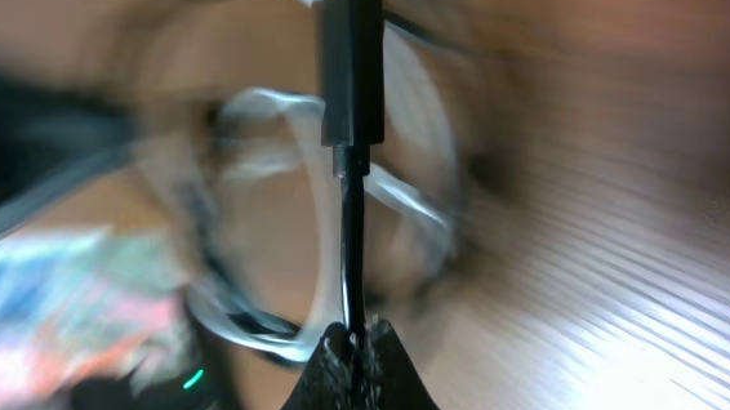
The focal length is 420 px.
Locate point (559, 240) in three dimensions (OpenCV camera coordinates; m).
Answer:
(0.061, 0.011, 0.134)

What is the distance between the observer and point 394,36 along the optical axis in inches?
7.64

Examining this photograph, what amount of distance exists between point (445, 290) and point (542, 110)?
8.1 cm

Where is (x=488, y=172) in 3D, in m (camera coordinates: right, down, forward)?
(0.045, -0.012, 0.155)

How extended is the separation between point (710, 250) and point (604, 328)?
0.116 feet

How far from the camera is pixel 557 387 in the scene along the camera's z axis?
137mm

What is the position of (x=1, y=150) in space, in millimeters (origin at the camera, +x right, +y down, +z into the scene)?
(-126, -19, 140)

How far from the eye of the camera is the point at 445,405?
0.182 m

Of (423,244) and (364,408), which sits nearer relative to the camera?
(364,408)

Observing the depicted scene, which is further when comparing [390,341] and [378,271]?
[378,271]

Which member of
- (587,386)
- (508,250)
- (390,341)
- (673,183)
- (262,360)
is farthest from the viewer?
(262,360)

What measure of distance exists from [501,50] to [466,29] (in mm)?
20

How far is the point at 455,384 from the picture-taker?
0.576 feet

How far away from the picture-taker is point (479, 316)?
16.3cm

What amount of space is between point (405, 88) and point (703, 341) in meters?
0.137

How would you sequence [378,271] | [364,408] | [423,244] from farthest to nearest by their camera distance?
[378,271]
[423,244]
[364,408]

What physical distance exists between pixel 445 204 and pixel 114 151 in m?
0.129

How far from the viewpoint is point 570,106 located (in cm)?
12.8

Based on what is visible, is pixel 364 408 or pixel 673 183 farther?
pixel 673 183

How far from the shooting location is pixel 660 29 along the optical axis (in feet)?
0.353

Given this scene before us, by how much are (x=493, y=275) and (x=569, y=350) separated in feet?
0.114

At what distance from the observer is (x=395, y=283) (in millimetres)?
205

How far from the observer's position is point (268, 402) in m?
0.373
